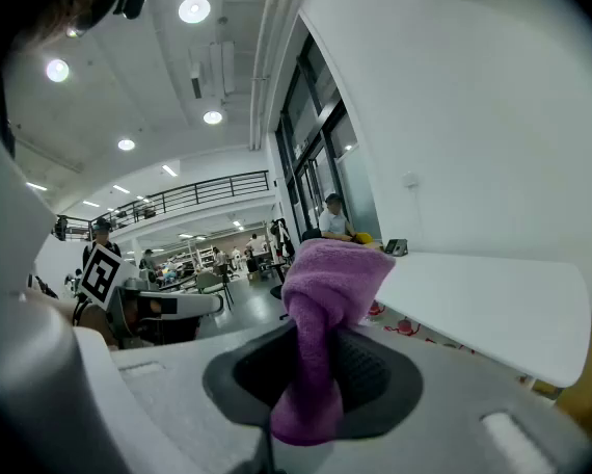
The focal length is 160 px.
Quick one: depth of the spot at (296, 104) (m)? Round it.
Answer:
Its depth is about 3.23 m.
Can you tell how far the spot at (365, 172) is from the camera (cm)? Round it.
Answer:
Around 175 cm.
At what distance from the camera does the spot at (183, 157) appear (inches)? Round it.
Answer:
195 in.
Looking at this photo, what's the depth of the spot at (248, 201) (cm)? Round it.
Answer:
Approximately 543 cm.
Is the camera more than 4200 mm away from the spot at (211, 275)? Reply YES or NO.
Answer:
NO
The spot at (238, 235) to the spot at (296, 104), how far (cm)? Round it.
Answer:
roughly 452 cm
